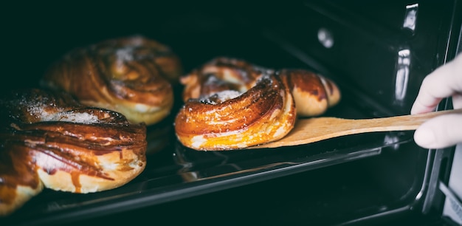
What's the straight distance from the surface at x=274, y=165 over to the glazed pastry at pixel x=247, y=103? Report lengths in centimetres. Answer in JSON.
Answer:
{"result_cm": 6}
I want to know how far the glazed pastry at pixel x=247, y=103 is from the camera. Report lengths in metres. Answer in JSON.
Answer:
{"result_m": 0.53}
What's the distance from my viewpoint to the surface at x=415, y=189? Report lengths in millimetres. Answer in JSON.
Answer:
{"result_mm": 537}
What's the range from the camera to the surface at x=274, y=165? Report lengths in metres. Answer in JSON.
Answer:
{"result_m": 0.51}
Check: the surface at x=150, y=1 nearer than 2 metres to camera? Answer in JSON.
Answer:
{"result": true}
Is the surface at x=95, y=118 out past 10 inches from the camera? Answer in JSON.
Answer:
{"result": true}
